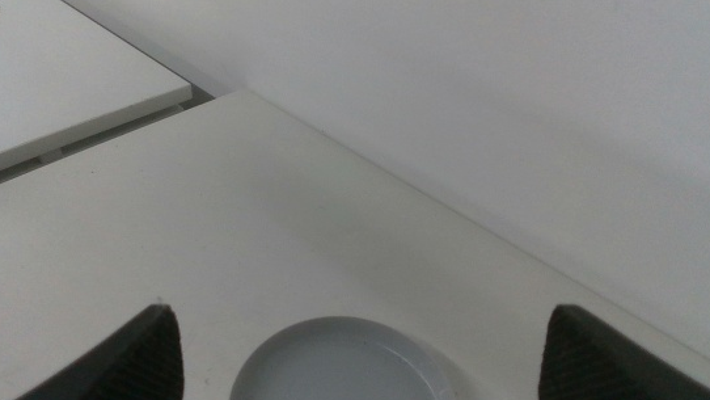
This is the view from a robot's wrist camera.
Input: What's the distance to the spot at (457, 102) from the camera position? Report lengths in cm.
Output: The depth is 65.1 cm.
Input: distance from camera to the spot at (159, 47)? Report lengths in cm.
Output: It's about 106.4 cm away.
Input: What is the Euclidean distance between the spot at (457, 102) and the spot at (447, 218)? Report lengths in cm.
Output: About 13.9 cm, straight-line.
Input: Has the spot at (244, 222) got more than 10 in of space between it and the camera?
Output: Yep.
